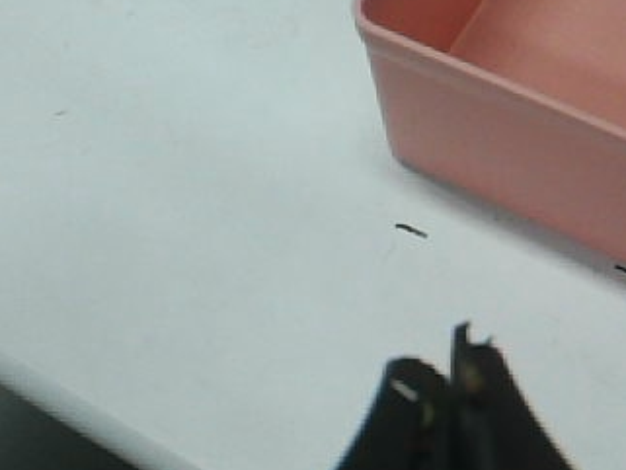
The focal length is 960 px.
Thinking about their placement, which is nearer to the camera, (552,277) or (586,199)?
(586,199)

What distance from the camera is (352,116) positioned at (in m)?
0.460

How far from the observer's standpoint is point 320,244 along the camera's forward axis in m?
0.428

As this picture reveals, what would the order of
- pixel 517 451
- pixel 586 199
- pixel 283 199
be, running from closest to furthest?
pixel 517 451 < pixel 586 199 < pixel 283 199

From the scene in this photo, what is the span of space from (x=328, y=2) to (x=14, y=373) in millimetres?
231

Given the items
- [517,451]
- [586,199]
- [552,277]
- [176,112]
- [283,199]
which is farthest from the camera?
[176,112]

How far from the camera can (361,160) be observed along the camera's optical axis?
44.7cm

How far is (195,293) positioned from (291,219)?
0.053 m

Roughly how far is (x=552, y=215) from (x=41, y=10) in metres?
0.282

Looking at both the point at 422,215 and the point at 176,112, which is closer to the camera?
the point at 422,215

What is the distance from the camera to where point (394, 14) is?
39.2 cm

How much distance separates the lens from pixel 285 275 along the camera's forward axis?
42.3 centimetres

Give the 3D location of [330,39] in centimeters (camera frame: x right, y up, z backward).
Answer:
(0.9, 9.9, -48.3)

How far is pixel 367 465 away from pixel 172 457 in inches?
12.40

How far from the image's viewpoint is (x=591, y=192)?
0.366 metres

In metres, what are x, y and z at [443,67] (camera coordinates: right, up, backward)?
(0.048, 0.062, -0.348)

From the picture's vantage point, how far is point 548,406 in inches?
15.11

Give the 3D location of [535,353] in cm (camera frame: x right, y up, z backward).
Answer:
(9.2, -4.9, -39.4)

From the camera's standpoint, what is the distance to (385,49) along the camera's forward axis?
36.0cm

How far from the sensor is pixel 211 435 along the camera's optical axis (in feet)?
1.288

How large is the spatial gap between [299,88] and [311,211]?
0.230 feet

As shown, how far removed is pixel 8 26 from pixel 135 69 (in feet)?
0.236

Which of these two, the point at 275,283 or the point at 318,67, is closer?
the point at 275,283
